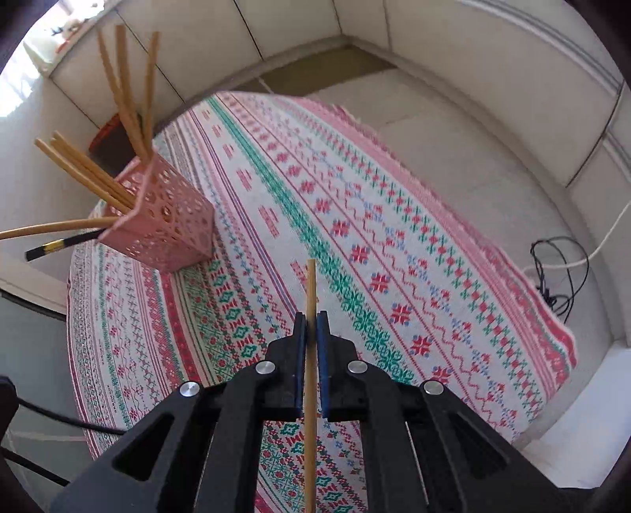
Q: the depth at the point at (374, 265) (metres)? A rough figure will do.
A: about 0.19 metres
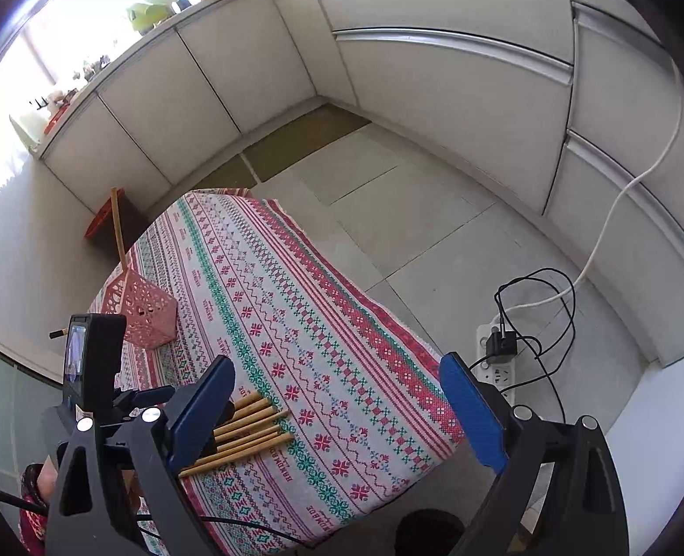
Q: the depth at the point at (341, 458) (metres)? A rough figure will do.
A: about 0.19 metres
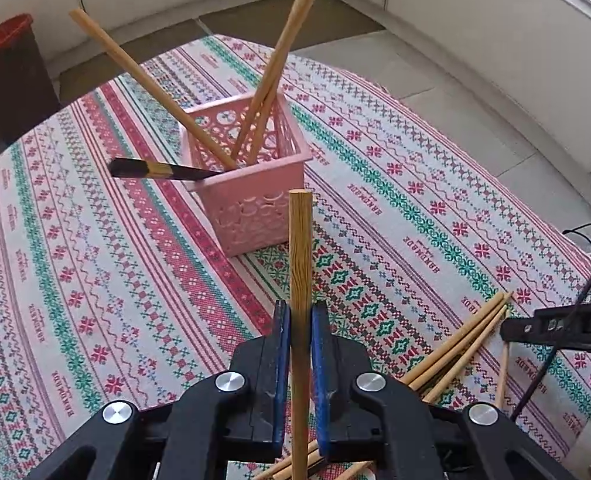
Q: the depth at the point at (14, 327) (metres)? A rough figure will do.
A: about 0.25 metres
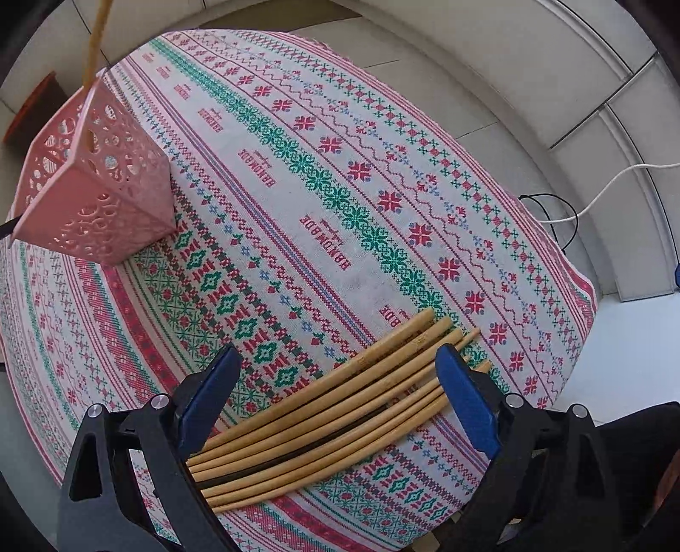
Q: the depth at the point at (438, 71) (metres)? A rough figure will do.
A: about 0.52 metres
